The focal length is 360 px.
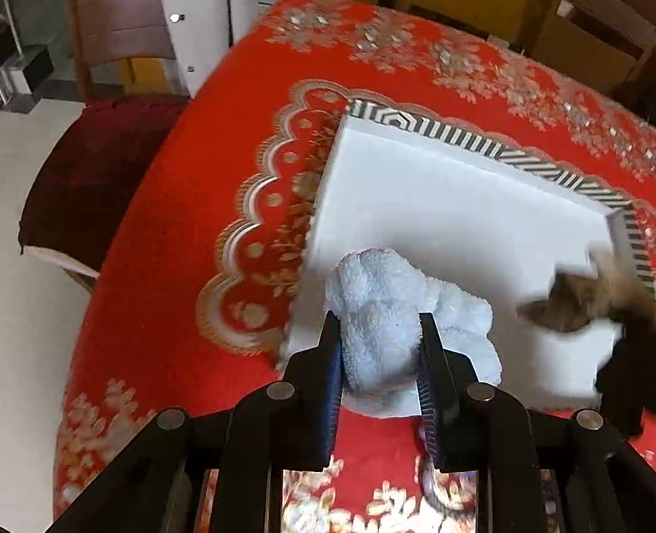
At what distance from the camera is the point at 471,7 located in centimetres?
69.9

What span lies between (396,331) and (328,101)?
0.943ft

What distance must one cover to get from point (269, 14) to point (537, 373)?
0.514 metres

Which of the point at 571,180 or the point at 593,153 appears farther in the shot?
the point at 593,153

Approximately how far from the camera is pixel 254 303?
0.781 ft

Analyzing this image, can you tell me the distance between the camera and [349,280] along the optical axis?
121 millimetres

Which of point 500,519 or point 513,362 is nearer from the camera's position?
point 500,519

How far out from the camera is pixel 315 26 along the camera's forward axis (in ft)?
1.288

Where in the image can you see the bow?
[570, 304]

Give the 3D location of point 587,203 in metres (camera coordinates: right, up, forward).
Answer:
(0.276, 0.065, 0.311)

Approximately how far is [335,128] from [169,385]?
9.95 inches

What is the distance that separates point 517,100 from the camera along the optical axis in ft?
1.278

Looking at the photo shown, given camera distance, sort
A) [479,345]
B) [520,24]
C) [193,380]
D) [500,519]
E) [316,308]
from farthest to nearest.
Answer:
[520,24]
[316,308]
[193,380]
[479,345]
[500,519]

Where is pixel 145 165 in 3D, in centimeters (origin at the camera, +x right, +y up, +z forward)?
(-37.7, 19.3, 64.7)

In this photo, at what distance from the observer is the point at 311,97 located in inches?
12.96

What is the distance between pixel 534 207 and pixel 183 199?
1.037 feet

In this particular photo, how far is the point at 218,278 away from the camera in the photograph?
24.2 centimetres

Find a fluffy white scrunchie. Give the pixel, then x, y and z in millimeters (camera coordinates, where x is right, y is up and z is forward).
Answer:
(383, 325), at (16, -18, 108)

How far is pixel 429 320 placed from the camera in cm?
11.3

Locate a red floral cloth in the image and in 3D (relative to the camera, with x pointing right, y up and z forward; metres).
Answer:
[218, 137], at (-0.098, 0.110, 0.293)
